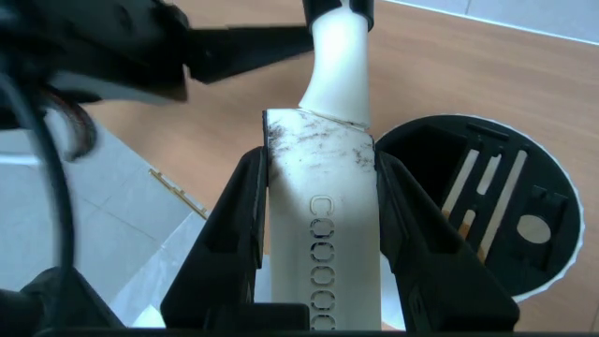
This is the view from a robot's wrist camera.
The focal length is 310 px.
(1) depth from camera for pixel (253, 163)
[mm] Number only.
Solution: 122
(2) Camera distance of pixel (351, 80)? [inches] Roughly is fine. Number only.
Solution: 5
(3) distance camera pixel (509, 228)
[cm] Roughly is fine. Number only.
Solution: 21
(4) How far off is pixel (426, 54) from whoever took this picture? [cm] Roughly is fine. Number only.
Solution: 61
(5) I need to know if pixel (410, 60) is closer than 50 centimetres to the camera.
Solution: No
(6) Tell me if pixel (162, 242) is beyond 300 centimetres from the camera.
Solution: No
